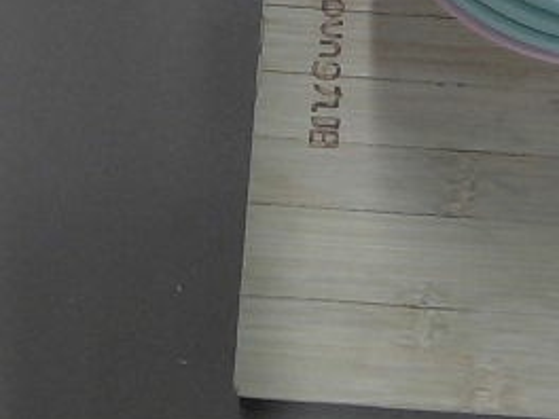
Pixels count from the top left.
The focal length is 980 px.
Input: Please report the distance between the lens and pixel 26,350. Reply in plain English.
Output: 14 in or so.
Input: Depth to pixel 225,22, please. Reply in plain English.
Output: The depth is 14 in.
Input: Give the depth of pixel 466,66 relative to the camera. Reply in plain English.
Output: I'd say 13 in.
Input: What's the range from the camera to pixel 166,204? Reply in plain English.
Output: Estimated at 14 in.
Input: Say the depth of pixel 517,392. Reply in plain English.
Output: Its depth is about 13 in.
